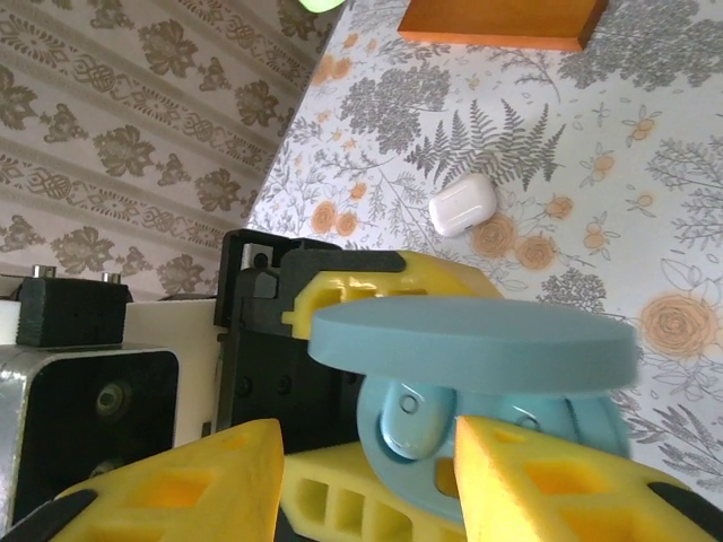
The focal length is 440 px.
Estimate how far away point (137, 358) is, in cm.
10.7
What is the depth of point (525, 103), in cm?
38.6
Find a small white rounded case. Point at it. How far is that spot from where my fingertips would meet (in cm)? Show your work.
Where the fingertips would meet: pixel (370, 438), depth ~ 9.3 cm
Small white rounded case: pixel (463, 206), depth ~ 37.9 cm
Ahead = object depth - fingertip depth = 37.9 - 9.3 = 28.6 cm
Right of the fingertips ~ 8.4 cm
Down from the fingertips ~ -9.1 cm
Distance = sqrt(ahead**2 + right**2 + down**2) = sqrt(28.6**2 + 8.4**2 + (-9.1)**2) = 31.2 cm
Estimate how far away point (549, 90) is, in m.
0.375
